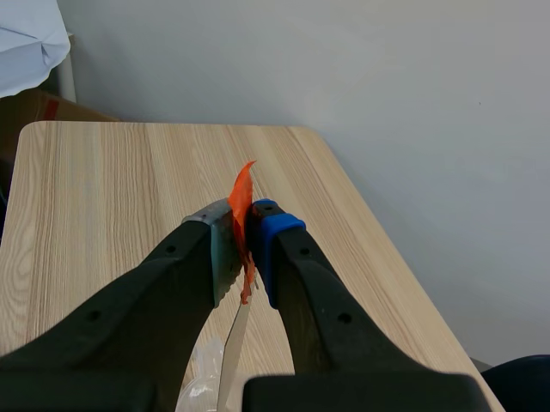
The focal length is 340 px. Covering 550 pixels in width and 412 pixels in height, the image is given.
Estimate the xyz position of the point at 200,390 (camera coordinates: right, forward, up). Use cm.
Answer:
(-8.9, 37.3, -20.9)

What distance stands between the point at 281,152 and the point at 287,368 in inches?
16.82

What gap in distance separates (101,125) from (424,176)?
70.4cm

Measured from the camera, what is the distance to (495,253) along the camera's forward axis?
0.893m

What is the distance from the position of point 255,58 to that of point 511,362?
2.362 ft

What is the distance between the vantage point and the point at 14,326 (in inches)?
14.46

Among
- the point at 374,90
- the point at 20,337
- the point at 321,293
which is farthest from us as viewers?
the point at 374,90

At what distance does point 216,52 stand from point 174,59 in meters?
0.108

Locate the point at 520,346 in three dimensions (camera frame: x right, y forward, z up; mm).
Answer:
(817, 1127, -486)

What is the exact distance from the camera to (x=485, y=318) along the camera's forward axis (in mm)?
1080

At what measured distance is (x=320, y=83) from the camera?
720 millimetres

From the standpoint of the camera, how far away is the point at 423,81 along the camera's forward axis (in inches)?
26.15

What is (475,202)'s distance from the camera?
0.810 meters

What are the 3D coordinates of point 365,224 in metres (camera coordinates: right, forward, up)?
(0.158, 0.623, -0.038)

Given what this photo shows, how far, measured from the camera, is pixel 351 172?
2.785 ft

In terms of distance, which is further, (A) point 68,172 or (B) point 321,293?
(A) point 68,172

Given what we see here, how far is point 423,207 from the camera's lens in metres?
0.860

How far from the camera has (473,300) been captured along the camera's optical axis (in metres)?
1.039

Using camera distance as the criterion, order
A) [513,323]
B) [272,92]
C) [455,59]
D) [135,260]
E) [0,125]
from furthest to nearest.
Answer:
[513,323], [0,125], [272,92], [455,59], [135,260]

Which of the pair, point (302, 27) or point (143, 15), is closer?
point (302, 27)

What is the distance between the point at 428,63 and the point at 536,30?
171 mm

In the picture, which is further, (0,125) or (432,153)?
(0,125)

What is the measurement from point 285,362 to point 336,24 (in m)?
0.592
